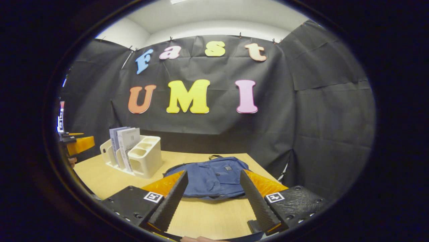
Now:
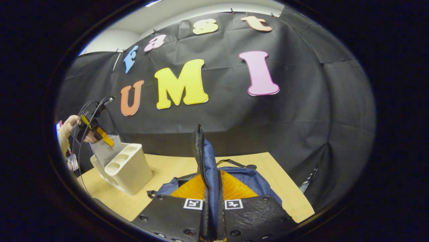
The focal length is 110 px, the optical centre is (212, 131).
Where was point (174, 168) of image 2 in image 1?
[176, 160]
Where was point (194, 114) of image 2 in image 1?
[196, 120]
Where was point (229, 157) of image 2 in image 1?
[218, 154]
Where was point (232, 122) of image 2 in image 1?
[222, 129]
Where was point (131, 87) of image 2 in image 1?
[142, 89]
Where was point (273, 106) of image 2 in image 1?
[253, 120]
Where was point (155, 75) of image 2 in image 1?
[169, 84]
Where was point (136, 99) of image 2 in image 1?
[147, 101]
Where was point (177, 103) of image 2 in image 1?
[184, 110]
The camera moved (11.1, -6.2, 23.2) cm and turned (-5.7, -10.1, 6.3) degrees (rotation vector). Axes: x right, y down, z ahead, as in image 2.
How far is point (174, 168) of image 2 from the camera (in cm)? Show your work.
Same point in image 1: (176, 160)
Lens distortion: too large to triangulate
Depth ≈ 55.0 cm
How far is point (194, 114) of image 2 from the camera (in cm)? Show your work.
Same point in image 1: (196, 120)
Lens distortion: small
Without the rotation = (196, 120) rotated by (5.7, 10.1, -6.3) degrees = (214, 110)
Parallax in x = 214 - 194 = 20 px
Pixels from centre = 214 - 212 = 2 px
Depth = (focal length · move right - pixels from centre · move ahead) / parallax = (110 · 11.1 - 2 · 23.2) / 20 = (1221 - 46.4) / 20 = 1174.6 / 20 = 58.7 cm
